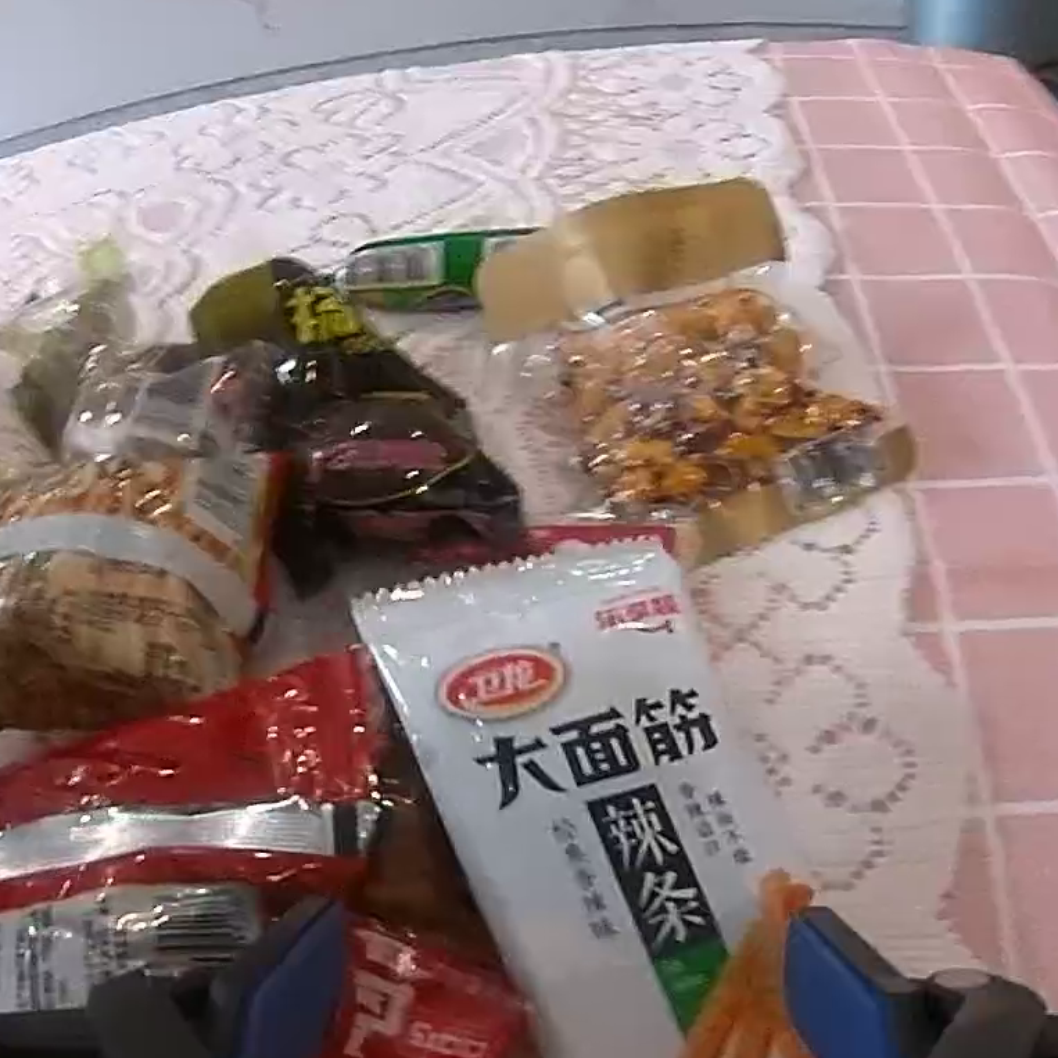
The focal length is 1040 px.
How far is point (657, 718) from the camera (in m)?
0.18
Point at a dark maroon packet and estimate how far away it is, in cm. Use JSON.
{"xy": [382, 452], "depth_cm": 23.4}
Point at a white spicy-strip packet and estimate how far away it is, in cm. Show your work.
Pixel: (590, 800)
Endpoints: (493, 931), (779, 815)
Apparent span = √((779 - 493)² + (931 - 815)²) = 309 px
Real span ≈ 5.4 cm
Distance = focal length · real span / apparent span = 1040 · 5.4 / 309 = 18.2 cm
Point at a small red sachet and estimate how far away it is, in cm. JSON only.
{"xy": [423, 1029], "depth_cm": 15.9}
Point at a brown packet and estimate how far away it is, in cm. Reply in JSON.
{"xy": [104, 591], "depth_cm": 18.6}
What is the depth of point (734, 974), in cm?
16.7
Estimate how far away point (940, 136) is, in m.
0.36
